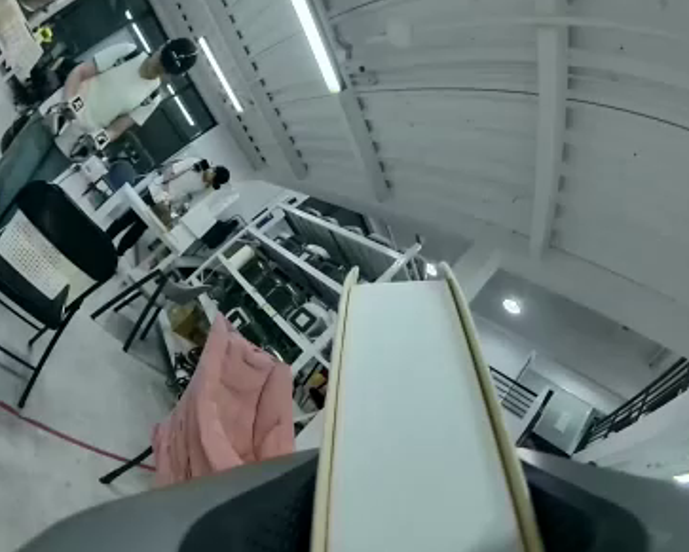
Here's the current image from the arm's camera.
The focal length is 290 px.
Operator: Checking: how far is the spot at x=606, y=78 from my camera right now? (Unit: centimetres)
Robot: 96.9 centimetres, roughly.
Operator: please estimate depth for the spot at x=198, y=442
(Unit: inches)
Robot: I'd estimate 32.3 inches.
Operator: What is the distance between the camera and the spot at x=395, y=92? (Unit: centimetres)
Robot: Looks like 229.1 centimetres.
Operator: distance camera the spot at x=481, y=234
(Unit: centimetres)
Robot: 242.2 centimetres from the camera.
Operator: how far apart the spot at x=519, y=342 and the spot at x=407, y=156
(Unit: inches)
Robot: About 258.1 inches, straight-line.
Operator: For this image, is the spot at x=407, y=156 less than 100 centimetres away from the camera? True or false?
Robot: False.
